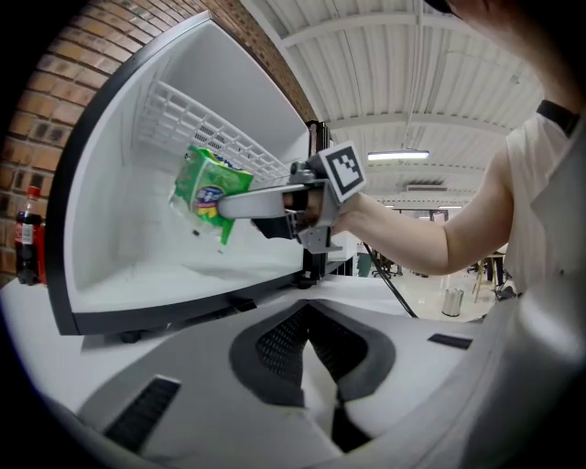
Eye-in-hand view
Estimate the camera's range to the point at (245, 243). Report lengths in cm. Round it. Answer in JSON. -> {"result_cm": 41}
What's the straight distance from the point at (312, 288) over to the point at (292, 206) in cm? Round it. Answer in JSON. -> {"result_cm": 23}
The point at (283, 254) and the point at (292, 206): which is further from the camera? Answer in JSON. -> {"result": "point at (283, 254)"}
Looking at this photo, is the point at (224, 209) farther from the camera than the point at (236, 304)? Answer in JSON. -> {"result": false}
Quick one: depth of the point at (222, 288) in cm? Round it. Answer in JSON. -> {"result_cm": 16}
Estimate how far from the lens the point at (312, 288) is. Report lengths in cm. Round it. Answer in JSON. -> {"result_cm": 32}
